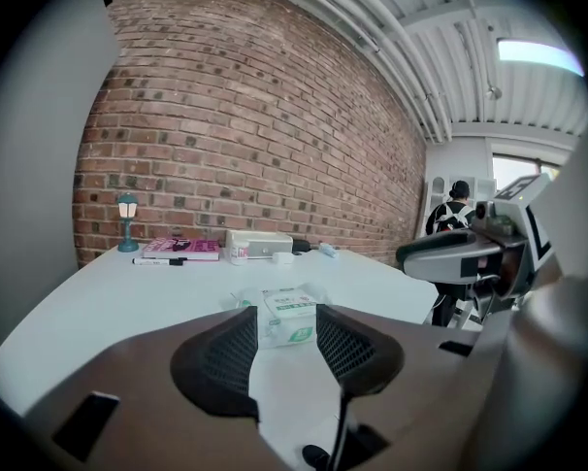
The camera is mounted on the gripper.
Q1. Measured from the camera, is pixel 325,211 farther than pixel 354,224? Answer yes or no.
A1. no

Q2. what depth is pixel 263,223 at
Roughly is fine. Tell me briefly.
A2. The range from the camera to pixel 263,223 is 66 cm.

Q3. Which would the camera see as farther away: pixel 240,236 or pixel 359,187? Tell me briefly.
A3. For pixel 240,236 versus pixel 359,187, the deeper object is pixel 359,187.

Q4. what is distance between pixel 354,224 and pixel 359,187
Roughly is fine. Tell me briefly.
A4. Pixel 359,187 lies at a distance from pixel 354,224 of about 27 cm.

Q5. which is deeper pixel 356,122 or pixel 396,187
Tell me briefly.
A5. Of pixel 356,122 and pixel 396,187, the more remote from the camera is pixel 396,187.

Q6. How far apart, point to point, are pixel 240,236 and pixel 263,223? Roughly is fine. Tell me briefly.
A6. From pixel 240,236 to pixel 263,223 it is 18 cm.

